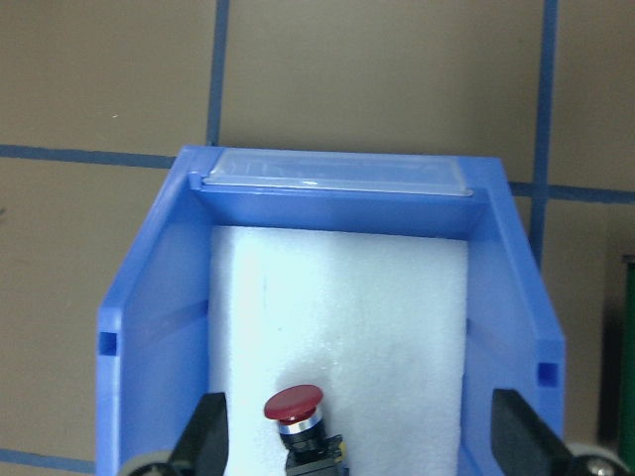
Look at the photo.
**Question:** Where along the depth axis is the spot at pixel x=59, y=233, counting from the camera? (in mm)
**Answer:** I'd estimate 347 mm.

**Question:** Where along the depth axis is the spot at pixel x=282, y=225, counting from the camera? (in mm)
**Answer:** I'd estimate 306 mm.

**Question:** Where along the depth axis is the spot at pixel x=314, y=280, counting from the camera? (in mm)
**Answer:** I'd estimate 303 mm.

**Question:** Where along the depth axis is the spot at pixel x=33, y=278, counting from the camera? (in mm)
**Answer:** I'd estimate 349 mm.

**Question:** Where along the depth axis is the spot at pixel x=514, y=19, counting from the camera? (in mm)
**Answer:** I'd estimate 320 mm.

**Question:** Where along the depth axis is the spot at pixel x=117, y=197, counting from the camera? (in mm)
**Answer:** I'd estimate 343 mm.

